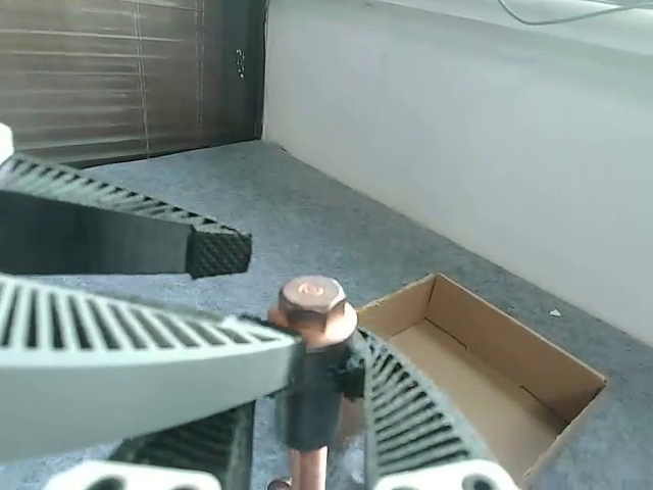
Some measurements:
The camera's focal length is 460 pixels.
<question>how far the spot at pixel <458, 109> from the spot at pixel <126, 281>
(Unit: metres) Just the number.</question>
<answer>0.396</answer>
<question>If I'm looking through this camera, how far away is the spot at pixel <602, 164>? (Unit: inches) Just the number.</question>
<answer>17.0</answer>
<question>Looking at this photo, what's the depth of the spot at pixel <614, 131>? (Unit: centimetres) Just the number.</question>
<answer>41.8</answer>
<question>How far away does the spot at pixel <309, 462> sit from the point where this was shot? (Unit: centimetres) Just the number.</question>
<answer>12.8</answer>
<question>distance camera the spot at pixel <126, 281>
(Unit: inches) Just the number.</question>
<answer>17.4</answer>
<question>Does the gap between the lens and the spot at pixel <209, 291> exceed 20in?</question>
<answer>No.</answer>
